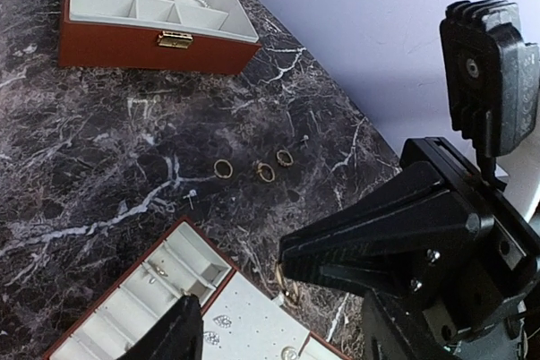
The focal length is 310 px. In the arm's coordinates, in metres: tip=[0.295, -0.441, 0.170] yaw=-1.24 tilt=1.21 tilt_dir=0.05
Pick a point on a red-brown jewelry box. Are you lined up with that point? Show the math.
Red-brown jewelry box: pixel (151, 2)
Going straight down, the gripper lands at: (161, 329)
Error right in the picture ≈ -0.107 m
Error up in the picture ≈ 0.321 m
Picture right, in the arm's axes = (cos(yaw), sin(yaw)) = (cos(-1.24), sin(-1.24)) = (0.325, -0.946)
Picture up, in the arm's axes = (-sin(yaw), cos(yaw)) = (0.946, 0.325)
Move = error right × picture right + error up × picture up = -0.107 × (0.325, -0.946) + 0.321 × (0.946, 0.325) = (0.269, 0.206) m
Goal = tip + move = (0.295, -0.441) + (0.269, 0.206) = (0.564, -0.235) m
Length of the move = √(0.269² + 0.206²) = 0.339 m
Lined up (within 0.02 m)? 0.339 ≥ 0.02, so no
